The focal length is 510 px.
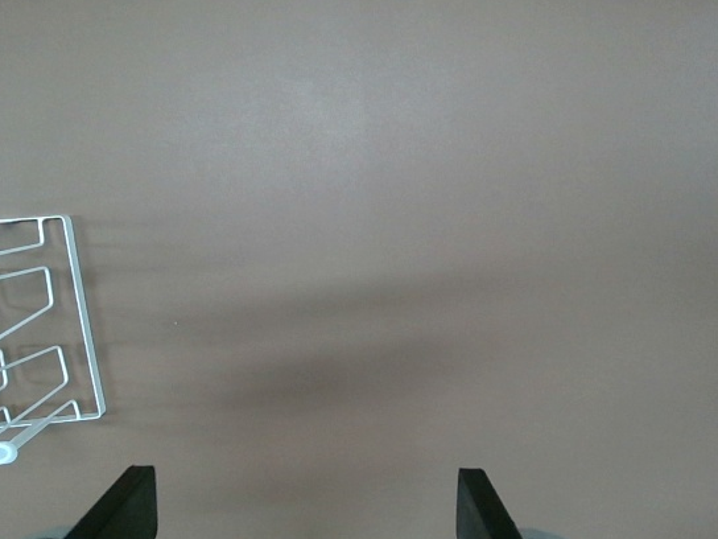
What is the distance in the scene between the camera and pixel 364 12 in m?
0.505

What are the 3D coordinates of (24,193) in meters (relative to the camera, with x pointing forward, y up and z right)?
(0.517, 0.079, -0.347)

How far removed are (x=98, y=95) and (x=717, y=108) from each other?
2.064ft

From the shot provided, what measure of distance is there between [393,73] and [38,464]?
0.584 meters

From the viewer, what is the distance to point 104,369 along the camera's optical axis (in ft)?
1.810

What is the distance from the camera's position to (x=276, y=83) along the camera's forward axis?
0.512 meters

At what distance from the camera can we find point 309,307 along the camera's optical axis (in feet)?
1.807

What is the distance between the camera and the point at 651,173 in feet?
1.788

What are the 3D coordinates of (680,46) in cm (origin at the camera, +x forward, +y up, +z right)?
(52.5, 22.3, 32.2)

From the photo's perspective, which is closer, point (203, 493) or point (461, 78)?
point (461, 78)

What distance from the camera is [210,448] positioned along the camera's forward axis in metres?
0.572

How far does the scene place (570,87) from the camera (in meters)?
0.526

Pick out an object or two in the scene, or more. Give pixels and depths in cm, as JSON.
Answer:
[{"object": "rack", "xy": [15, 345], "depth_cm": 54.2}]

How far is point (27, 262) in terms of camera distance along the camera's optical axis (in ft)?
1.734

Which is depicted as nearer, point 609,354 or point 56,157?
point 56,157

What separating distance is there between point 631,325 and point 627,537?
0.266 metres

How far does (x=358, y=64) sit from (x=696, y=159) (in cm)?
36.5
